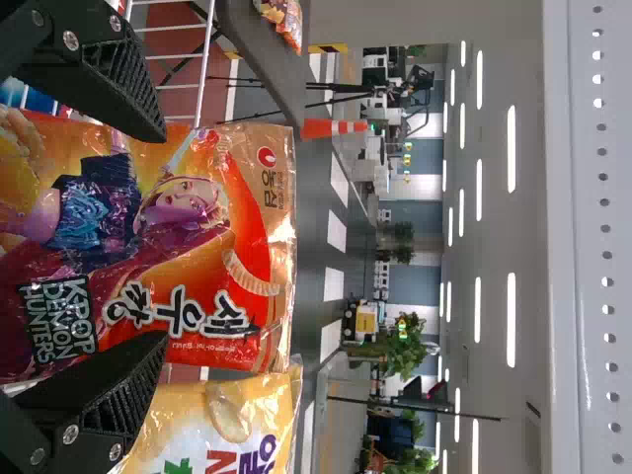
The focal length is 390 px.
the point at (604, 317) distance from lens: 0.224 meters
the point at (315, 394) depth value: 5.069 meters
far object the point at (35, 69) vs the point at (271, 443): the point at (271, 443)
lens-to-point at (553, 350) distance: 0.226 meters
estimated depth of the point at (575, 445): 0.216 meters
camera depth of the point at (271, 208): 0.248 meters
